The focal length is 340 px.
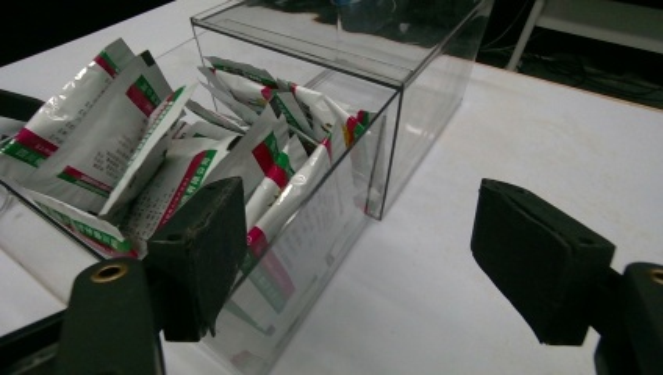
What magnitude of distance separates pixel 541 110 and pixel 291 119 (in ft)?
0.904

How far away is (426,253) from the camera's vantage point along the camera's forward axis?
0.754ft

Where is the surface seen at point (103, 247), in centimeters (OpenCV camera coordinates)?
(-9.5, 2.5, 14.1)

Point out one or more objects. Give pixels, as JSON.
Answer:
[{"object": "box", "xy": [344, 141]}, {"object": "sachets", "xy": [158, 149]}]

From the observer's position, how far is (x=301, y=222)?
0.133m

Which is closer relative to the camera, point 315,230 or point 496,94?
point 315,230

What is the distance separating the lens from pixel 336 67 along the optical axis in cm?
17.8

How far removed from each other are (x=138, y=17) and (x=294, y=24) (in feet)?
1.091

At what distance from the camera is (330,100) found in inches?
8.17

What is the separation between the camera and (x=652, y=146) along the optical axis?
1.018 ft

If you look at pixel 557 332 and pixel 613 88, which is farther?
pixel 613 88

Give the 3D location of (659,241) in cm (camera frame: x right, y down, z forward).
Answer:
(23.3, 3.9, 24.0)

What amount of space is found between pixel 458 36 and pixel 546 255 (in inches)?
7.80

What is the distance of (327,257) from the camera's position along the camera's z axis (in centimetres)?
19.1

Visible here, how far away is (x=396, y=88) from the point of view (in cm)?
16.9

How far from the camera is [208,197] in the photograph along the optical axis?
82 mm

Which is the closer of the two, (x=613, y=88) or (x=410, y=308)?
(x=410, y=308)

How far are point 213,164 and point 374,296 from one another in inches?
4.88
